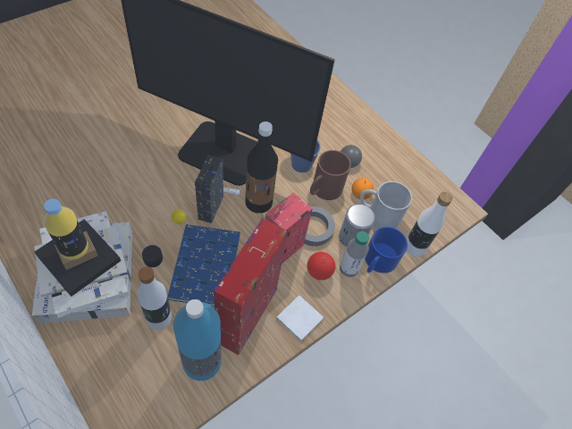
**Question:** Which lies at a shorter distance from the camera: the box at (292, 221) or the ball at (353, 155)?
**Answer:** The box, it seems.

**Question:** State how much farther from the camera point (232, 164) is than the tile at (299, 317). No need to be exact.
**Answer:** Point (232, 164) sits 0.2 metres further back.

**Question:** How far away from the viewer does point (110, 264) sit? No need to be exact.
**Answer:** It's about 1.1 metres away.

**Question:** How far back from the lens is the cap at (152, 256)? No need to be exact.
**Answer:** Looks like 1.2 metres.

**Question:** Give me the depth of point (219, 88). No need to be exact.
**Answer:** It's 1.3 metres away.

